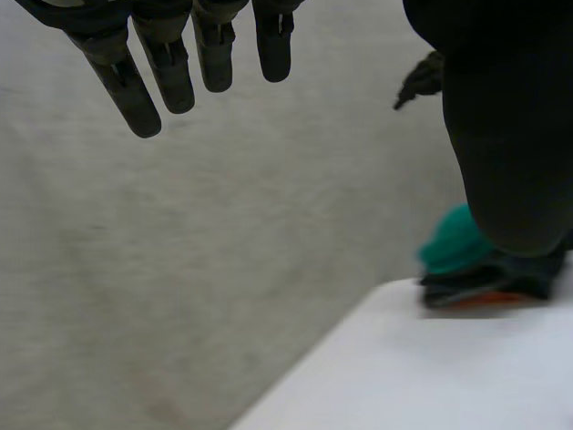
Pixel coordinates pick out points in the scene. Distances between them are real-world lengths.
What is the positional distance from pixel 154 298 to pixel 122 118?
0.342 m

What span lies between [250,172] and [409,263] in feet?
1.880

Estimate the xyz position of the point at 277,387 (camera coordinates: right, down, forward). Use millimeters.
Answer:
(-18, 345, 709)

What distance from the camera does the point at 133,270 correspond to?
61.5 cm

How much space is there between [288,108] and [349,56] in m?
0.389

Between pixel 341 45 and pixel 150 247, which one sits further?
pixel 341 45

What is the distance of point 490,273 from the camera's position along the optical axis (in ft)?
1.835

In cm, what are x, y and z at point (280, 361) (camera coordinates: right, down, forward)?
(-1.3, 30.2, 73.3)

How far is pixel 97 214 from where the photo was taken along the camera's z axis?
604mm

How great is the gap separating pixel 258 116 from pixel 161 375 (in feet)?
1.967

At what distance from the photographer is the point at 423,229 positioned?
1.159 meters

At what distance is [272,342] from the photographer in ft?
2.413

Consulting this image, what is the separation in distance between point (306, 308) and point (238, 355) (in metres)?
0.195

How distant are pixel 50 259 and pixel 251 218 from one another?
0.379 m

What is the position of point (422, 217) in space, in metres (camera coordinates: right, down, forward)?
(0.446, 0.008, 1.172)

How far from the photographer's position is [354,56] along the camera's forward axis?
119.2 centimetres

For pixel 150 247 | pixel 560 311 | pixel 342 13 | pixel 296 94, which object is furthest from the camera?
pixel 342 13

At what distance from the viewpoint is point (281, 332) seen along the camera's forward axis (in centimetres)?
75.2

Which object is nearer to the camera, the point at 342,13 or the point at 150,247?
the point at 150,247

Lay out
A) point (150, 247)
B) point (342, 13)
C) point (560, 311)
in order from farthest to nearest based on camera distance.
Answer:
1. point (342, 13)
2. point (150, 247)
3. point (560, 311)

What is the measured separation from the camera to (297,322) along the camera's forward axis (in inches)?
30.80

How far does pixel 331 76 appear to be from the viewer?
1084 mm
